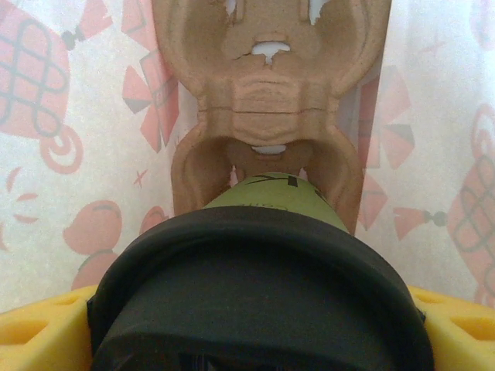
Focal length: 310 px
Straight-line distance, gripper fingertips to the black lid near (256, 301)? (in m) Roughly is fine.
0.04 m

